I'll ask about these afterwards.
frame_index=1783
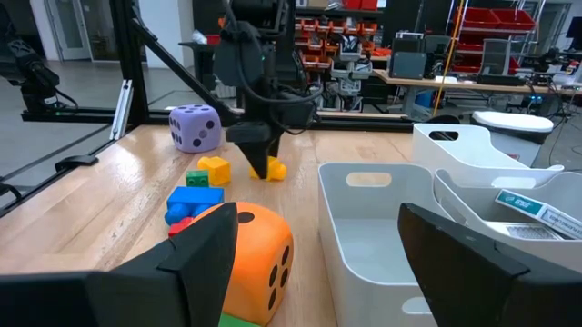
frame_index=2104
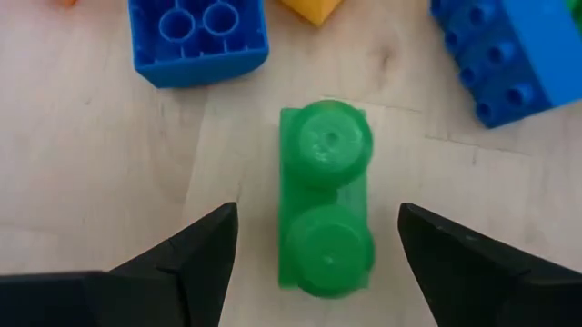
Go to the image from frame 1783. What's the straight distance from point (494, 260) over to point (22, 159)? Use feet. Roughly 11.1 feet.
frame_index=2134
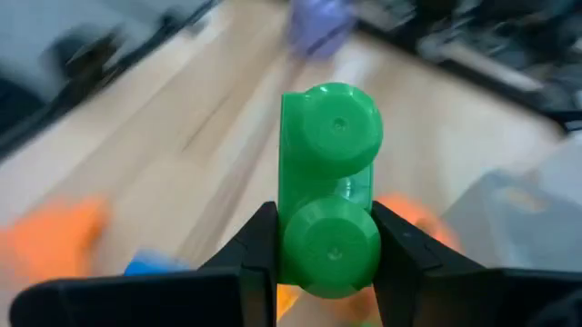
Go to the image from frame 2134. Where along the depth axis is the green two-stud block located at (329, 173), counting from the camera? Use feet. That's 0.3 feet.
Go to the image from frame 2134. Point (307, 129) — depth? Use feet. 0.3 feet from the camera.
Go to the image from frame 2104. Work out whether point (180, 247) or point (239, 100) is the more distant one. Point (239, 100) is the more distant one.
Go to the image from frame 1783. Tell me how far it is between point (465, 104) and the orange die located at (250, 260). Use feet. The distance is about 12.9 feet.
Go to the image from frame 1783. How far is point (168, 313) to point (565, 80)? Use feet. The distance is about 10.7 feet.
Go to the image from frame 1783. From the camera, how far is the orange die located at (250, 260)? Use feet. Roughly 0.7 feet.
